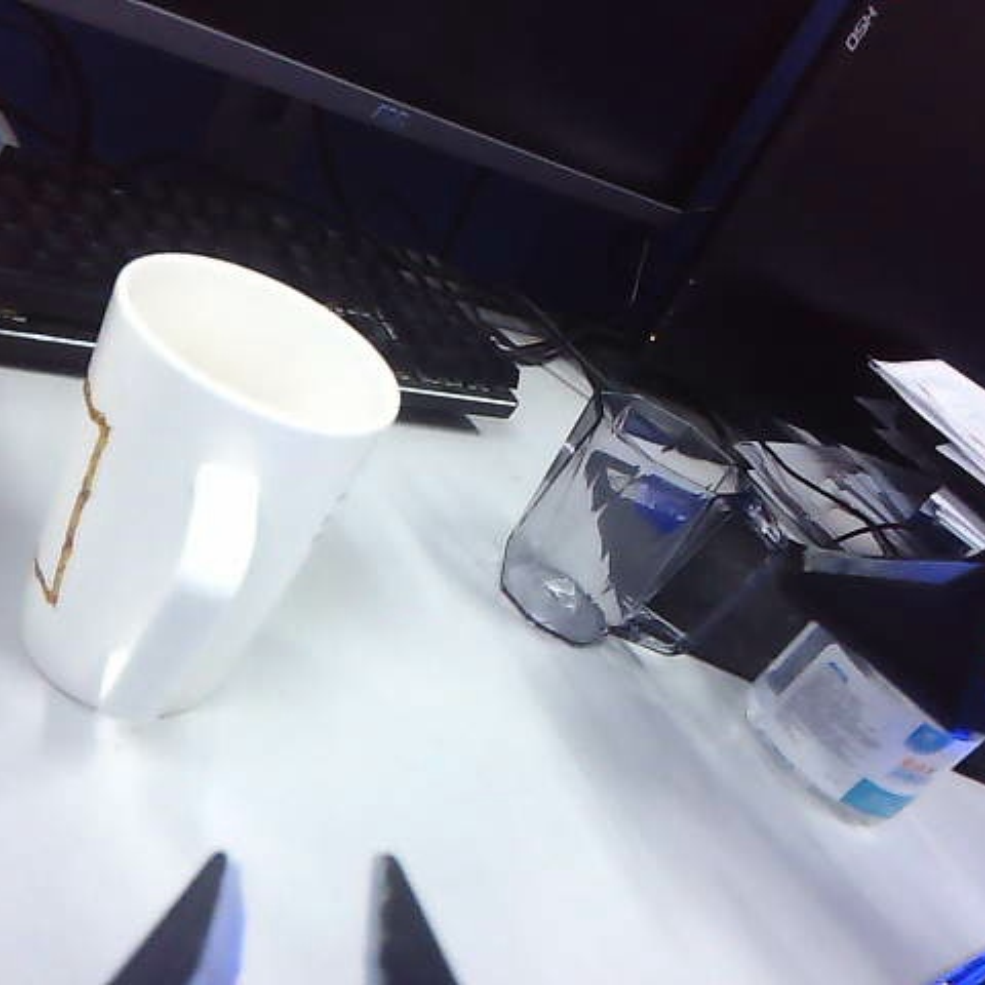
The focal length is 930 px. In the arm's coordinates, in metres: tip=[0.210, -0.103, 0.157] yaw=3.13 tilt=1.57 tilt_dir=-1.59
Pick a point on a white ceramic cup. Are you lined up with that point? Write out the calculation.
White ceramic cup: pixel (204, 483)
Going straight down, the gripper lands: below the image
Gap right in the image ≈ -0.024 m
Gap up in the image ≈ 0.135 m
Image right, in the arm's axes = (cos(yaw), sin(yaw)) = (cos(3.13), sin(3.13)) = (-1.000, 0.012)
Image up, in the arm's axes = (-sin(yaw), cos(yaw)) = (-0.012, -1.000)
Move = gap right × image right + gap up × image up = -0.024 × (-1.000, 0.012) + 0.135 × (-0.012, -1.000) = (0.022, -0.135) m
New position = tip + move = (0.210, -0.103) + (0.022, -0.135) = (0.232, -0.238) m
Length of the move = √(0.022² + (-0.135)²) = 0.137 m
Lined up (within 0.02 m)? 0.137 ≥ 0.02, so no
